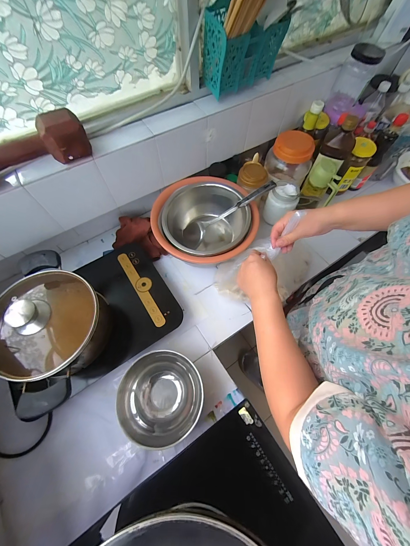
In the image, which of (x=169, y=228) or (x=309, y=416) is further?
(x=169, y=228)

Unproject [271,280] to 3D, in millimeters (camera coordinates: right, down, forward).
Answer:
(121, 13, 387)

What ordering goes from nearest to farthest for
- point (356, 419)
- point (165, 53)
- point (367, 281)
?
point (356, 419) < point (367, 281) < point (165, 53)

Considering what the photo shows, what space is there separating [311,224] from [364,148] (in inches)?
17.95

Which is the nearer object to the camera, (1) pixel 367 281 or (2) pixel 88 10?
(1) pixel 367 281

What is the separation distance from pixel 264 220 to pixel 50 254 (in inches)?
24.47

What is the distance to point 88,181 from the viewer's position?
501 mm

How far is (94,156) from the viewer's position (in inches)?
18.22

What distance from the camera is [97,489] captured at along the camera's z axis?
1.379 feet

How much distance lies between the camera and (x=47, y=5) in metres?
0.34

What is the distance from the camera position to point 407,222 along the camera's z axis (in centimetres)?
27.7

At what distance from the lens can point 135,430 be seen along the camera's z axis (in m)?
0.41

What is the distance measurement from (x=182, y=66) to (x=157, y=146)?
0.659 ft

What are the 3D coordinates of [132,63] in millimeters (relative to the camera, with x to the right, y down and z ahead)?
(-157, -454, 458)

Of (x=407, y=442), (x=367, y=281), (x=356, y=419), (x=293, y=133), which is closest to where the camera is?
(x=407, y=442)

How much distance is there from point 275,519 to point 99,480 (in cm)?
39.2

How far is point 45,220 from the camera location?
1.671ft

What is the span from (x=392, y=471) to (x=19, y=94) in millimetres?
712

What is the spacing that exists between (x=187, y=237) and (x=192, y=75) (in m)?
0.40

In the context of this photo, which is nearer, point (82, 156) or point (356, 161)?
point (82, 156)

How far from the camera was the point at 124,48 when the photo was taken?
43.3 cm

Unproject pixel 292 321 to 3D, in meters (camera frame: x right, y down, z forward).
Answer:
(0.234, 0.130, 0.563)

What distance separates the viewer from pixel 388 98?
0.74 meters
